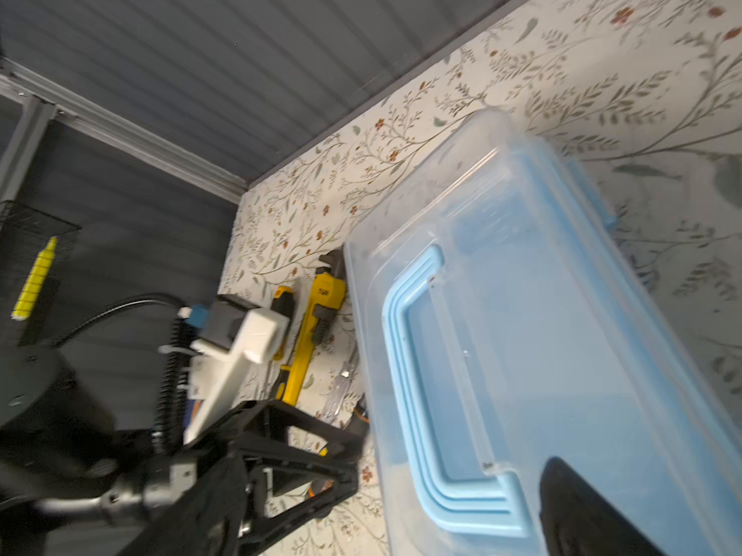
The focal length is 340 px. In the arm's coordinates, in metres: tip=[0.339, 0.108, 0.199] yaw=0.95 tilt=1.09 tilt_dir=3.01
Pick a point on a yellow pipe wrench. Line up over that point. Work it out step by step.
Yellow pipe wrench: at (316, 324)
Where the gripper would land: (581, 460)
Error right in the picture ≈ -0.288 m
Error up in the picture ≈ 0.150 m
Picture right, in the arm's axes = (cos(yaw), sin(yaw)) = (cos(0.95), sin(0.95)) = (0.582, 0.813)
Picture up, in the arm's axes = (-sin(yaw), cos(yaw)) = (-0.813, 0.582)
Move = error right × picture right + error up × picture up = -0.288 × (0.582, 0.813) + 0.150 × (-0.813, 0.582) = (-0.290, -0.147) m
Goal = tip + move = (0.339, 0.108) + (-0.290, -0.147) = (0.049, -0.039) m
Length of the move = √((-0.290)² + (-0.147)²) = 0.325 m
Lined up to begin with (within 0.02 m)? 0.325 ≥ 0.02, so no
